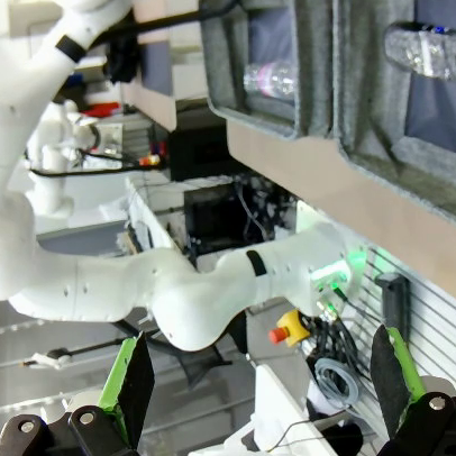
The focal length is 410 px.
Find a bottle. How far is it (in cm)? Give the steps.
Position in the image: (272, 79)
Opposite edges: (267, 96), (273, 62)
Size in the image = sqrt((273 - 267)**2 + (96 - 62)**2) = 35 px
Physical size ~ 5.0 cm
Depth = focal length * physical size / size in the image = 410 * 5.0 / 35 = 58.6 cm
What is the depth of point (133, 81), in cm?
215.8
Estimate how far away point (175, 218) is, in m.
3.17
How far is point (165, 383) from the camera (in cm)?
328.0
